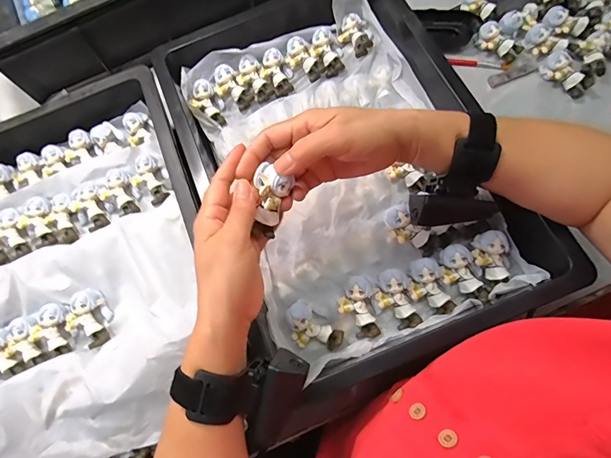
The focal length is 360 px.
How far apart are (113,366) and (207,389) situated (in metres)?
0.169

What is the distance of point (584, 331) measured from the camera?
0.216 metres

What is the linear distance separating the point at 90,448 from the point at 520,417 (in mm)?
389

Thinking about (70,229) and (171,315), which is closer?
(171,315)

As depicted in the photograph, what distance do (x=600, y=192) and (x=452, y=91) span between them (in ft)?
0.592

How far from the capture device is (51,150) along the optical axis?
0.443 meters

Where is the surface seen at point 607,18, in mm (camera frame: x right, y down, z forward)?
(376, -263, 475)

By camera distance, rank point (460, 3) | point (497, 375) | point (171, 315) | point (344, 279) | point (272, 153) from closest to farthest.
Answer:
point (497, 375)
point (272, 153)
point (171, 315)
point (344, 279)
point (460, 3)

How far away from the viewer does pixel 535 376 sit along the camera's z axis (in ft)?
0.717

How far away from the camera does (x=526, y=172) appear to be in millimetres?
310

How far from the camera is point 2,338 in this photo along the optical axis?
0.373m

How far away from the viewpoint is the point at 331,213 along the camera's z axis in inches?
16.92

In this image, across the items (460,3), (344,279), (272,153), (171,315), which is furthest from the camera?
(460,3)

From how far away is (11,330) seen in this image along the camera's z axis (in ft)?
1.232

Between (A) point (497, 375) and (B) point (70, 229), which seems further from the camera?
(B) point (70, 229)

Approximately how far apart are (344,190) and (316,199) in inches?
1.49

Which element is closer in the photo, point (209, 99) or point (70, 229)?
point (70, 229)

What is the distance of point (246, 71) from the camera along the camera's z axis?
1.568 ft

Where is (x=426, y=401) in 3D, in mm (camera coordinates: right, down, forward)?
(84, 121, 255)

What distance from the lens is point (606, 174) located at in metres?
0.293

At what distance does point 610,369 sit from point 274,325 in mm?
262

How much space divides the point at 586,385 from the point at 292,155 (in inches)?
9.07

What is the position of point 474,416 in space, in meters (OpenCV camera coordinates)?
(0.105, 0.118, 0.230)
